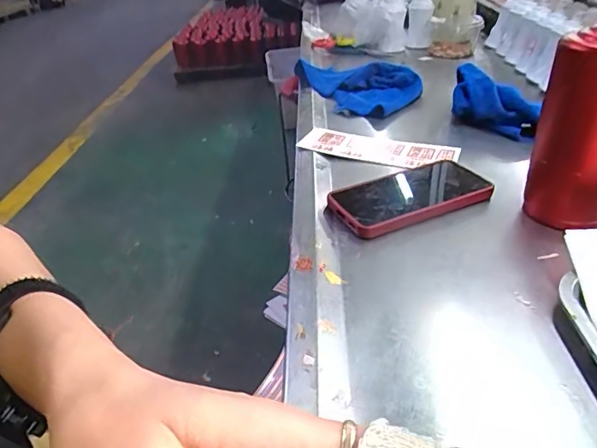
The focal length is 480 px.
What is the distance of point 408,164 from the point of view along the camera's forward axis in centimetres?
59.4

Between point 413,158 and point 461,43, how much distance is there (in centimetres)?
61.3

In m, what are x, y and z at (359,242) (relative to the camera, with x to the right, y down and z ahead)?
(0.059, 0.018, 0.461)

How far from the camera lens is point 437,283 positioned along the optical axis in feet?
1.362

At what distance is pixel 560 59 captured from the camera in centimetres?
42.3

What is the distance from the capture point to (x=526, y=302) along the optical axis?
38.2 cm

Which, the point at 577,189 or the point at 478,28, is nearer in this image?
the point at 577,189

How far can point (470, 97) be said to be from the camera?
699 millimetres

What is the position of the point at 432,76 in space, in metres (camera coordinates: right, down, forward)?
(0.284, -0.313, 1.013)

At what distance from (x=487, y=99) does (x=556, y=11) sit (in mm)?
334

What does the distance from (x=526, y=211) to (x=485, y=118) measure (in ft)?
0.798

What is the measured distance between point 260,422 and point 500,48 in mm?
1094

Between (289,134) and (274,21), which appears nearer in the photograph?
(289,134)

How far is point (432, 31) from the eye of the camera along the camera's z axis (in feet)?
3.481

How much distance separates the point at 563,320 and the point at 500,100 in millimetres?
402

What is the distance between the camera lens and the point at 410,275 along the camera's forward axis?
1.393 feet

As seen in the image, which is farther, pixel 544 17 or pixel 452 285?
pixel 544 17

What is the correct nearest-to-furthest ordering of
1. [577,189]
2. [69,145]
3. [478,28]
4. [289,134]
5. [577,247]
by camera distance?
[577,247] < [577,189] < [478,28] < [289,134] < [69,145]

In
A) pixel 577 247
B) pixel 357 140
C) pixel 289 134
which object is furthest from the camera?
pixel 289 134

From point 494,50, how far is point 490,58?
0.047m

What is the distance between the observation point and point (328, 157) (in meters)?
0.613

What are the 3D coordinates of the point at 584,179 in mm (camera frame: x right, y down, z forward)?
(258, -40, 430)

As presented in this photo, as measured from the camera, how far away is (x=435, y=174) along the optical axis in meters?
0.554
